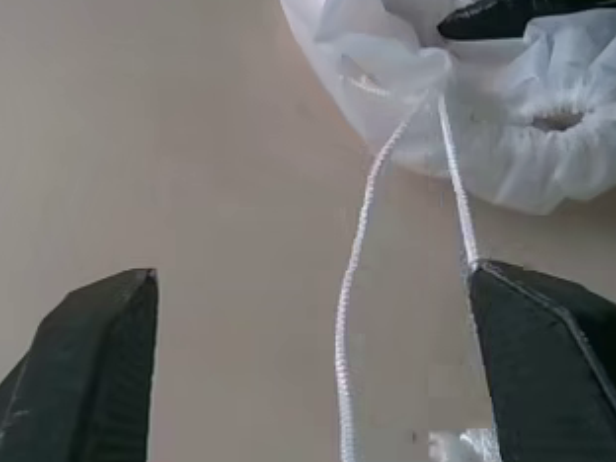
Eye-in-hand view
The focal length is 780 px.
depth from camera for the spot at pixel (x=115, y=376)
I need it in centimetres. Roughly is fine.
7

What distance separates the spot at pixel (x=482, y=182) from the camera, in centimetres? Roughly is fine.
24

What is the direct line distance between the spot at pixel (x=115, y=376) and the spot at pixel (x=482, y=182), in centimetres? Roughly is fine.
19

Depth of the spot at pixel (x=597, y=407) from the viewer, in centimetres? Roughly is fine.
7

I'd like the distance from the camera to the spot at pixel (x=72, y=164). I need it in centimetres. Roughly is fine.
23

